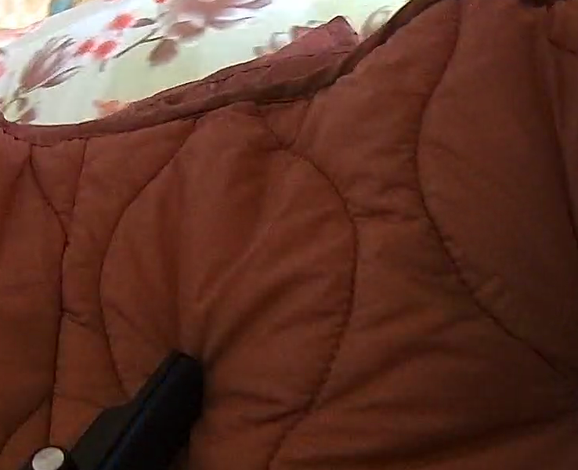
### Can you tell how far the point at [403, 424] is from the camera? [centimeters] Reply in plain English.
The depth is 8.8 cm.

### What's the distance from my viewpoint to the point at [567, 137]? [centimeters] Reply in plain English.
Around 9.6 cm.

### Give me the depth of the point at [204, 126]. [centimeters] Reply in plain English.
Roughly 14.3 cm.

